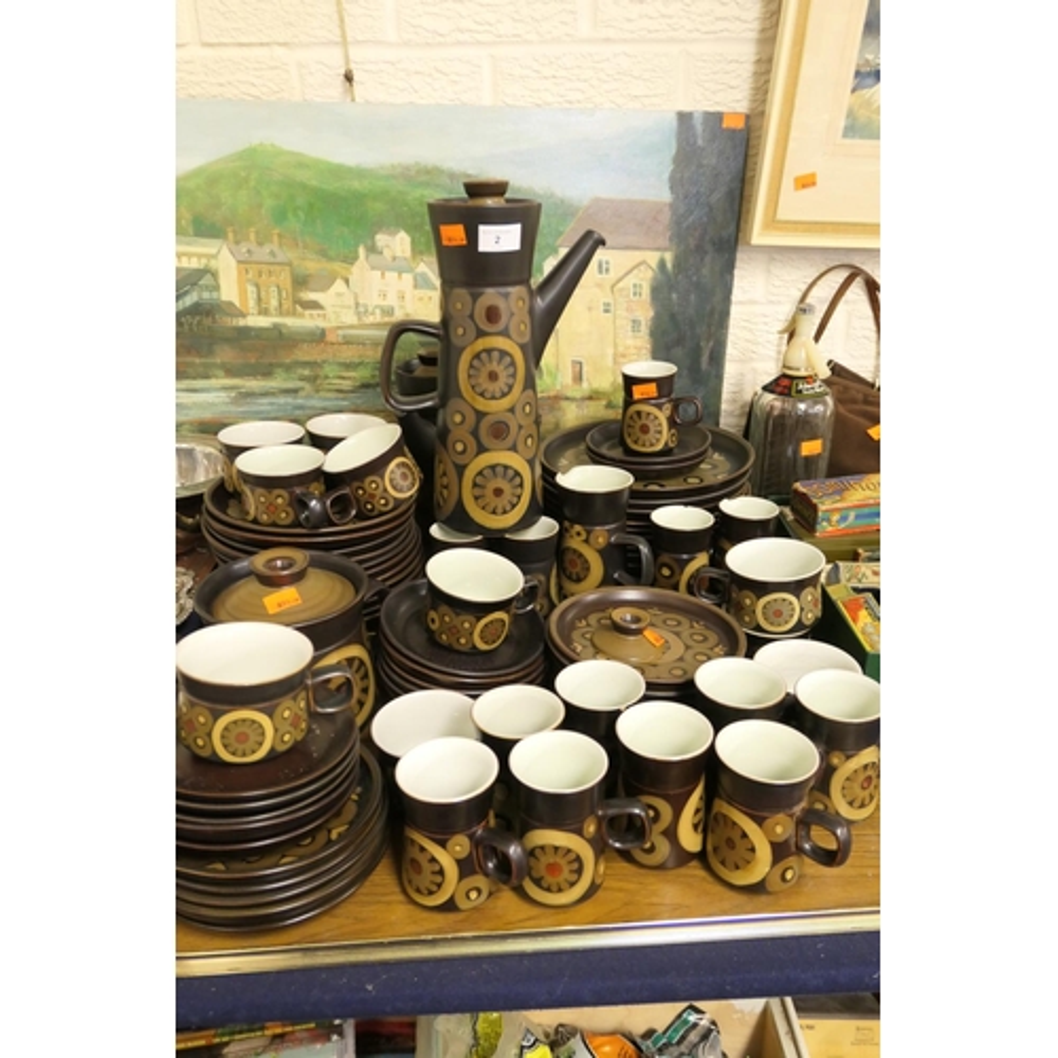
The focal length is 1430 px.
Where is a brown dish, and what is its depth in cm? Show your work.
Location: (646, 633)
Edge pixels: (549, 623), (745, 644)
Size in the image = √((745 − 549)² + (644 − 623)²) = 197 px
Real size ≈ 16.0 cm
Depth = focal length × real size / size in the image = 1430 × 16.0 / 197 = 116.1 cm
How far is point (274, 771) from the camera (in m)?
0.986
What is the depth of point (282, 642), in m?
1.030
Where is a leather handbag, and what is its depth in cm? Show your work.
Location: (853, 386)
Edge pixels: (847, 265), (858, 472)
Size in the image = √((858 − 847)² + (472 − 265)²) = 207 px
Real size ≈ 20.9 cm
Depth = focal length × real size / size in the image = 1430 × 20.9 / 207 = 144.4 cm
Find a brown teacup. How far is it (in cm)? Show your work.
Location: (252, 690)
Edge pixels: (178, 699), (354, 680)
Size in the image = √((354 − 178)² + (699 − 680)²) = 177 px
Real size ≈ 12.1 cm
Depth = focal length × real size / size in the image = 1430 × 12.1 / 177 = 97.8 cm
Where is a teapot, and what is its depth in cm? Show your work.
Location: (485, 358)
Edge pixels: (472, 532), (498, 180)
Size in the image = √((498 − 472)² + (532 − 180)²) = 353 px
Real size ≈ 29.6 cm
Depth = focal length × real size / size in the image = 1430 × 29.6 / 353 = 119.9 cm
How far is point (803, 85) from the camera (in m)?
1.356
